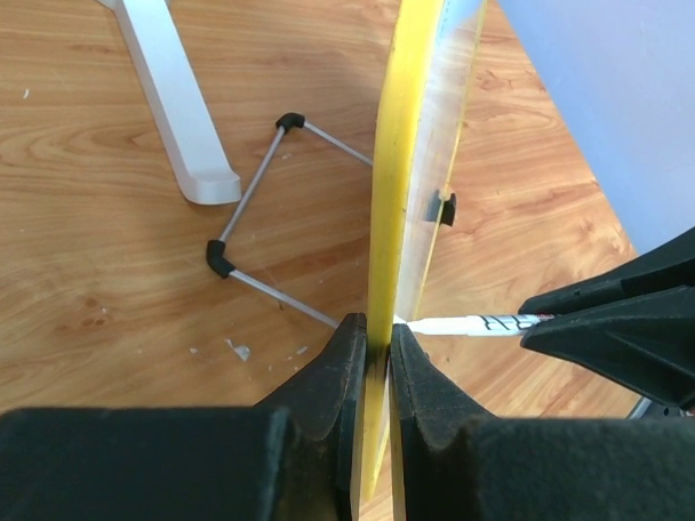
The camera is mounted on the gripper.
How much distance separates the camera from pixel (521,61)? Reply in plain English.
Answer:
Pixel (521,61) appears at a camera distance of 72.2 centimeters.
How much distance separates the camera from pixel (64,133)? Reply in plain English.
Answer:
Pixel (64,133) appears at a camera distance of 29.3 centimeters.
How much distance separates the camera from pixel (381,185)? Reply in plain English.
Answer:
Pixel (381,185) appears at a camera distance of 9.0 centimeters.
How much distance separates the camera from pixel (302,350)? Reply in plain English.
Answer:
Pixel (302,350) appears at a camera distance of 32.3 centimeters.
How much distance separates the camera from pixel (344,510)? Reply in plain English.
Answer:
Pixel (344,510) appears at a camera distance of 6.5 centimeters.
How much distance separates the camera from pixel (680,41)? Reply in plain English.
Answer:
Pixel (680,41) appears at a camera distance of 65.1 centimeters.
